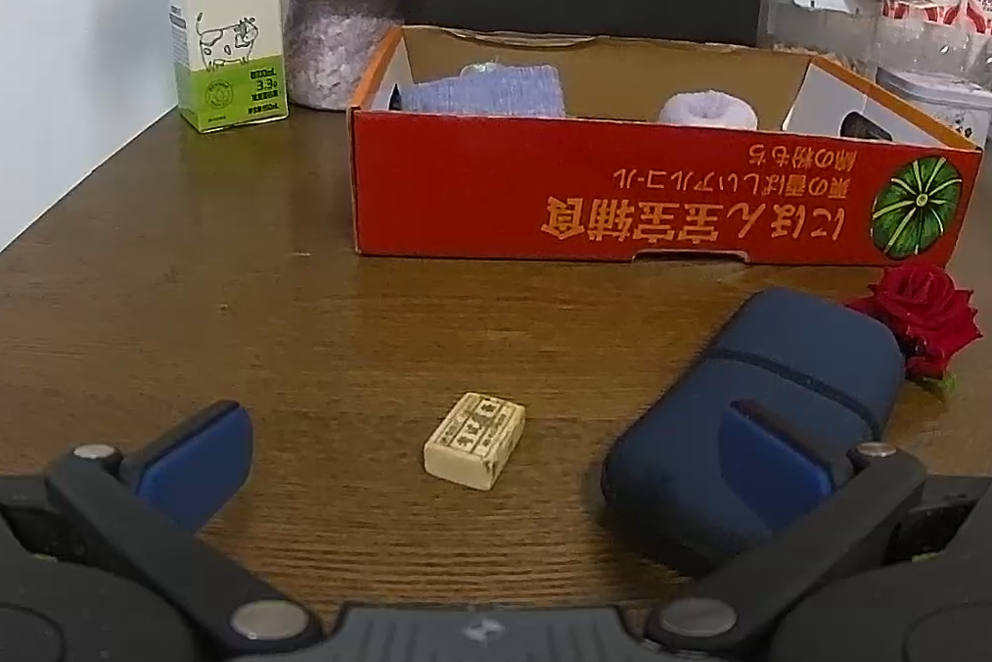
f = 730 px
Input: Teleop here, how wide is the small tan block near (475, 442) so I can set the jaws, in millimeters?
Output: About 24 millimeters.
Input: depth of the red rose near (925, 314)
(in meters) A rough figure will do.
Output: About 0.26 meters.
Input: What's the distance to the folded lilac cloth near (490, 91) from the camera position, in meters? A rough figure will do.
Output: About 0.43 meters.
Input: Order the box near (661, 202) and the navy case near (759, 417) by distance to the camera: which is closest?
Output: The navy case.
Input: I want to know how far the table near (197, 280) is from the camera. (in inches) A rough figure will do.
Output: About 12 inches.
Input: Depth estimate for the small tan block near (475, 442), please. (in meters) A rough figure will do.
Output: About 0.21 meters.
